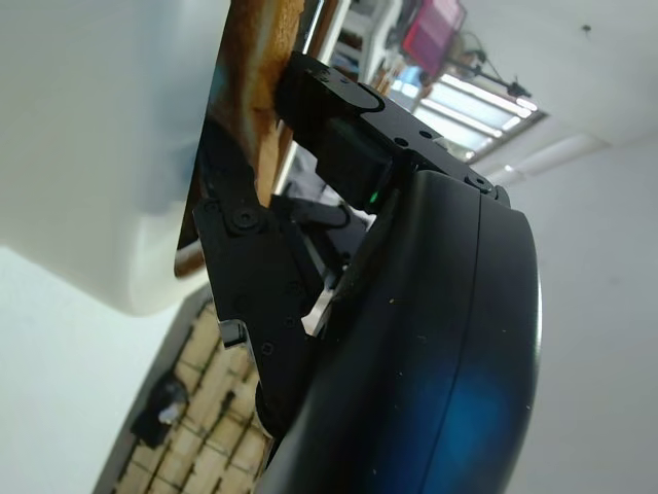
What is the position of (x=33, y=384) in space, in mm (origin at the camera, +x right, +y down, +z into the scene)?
(-276, 138, 292)

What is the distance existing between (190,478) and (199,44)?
119.17 inches

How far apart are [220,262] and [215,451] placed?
9.539 ft

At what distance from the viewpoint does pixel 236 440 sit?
2.43 metres

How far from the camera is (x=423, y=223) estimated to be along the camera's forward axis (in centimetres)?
6.7

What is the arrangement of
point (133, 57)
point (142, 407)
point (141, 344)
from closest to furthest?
point (133, 57)
point (141, 344)
point (142, 407)

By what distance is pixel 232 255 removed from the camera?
0.08 metres

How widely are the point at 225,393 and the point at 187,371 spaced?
1.186ft

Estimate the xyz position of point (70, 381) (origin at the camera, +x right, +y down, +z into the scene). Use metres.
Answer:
(-0.284, 0.160, 0.349)

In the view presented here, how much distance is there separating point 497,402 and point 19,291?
1.022 feet

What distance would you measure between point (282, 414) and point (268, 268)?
0.106 ft

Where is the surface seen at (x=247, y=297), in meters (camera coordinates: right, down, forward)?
(-0.017, 0.013, 0.073)

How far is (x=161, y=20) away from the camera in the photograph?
0.07 m

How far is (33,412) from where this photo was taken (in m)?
0.31

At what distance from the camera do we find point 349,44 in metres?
2.05

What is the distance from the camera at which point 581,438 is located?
1.78 metres

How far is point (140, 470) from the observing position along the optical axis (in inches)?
89.90

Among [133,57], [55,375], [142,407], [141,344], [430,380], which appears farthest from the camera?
[142,407]

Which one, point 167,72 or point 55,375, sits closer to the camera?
point 167,72

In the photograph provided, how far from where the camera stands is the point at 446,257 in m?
0.06

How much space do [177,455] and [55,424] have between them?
2.54 metres

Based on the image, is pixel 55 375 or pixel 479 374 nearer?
pixel 479 374
